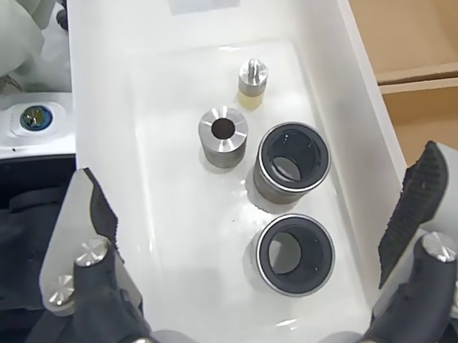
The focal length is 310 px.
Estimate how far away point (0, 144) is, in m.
0.49
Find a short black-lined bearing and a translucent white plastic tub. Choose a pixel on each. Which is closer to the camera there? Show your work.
Short black-lined bearing: at (294, 249), depth ≈ 23.2 cm
Translucent white plastic tub: at (183, 26), depth ≈ 28.6 cm
Comparison: 23.2 < 28.6
Closer to the camera: short black-lined bearing
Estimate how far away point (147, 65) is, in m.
0.31
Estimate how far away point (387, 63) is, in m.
0.33
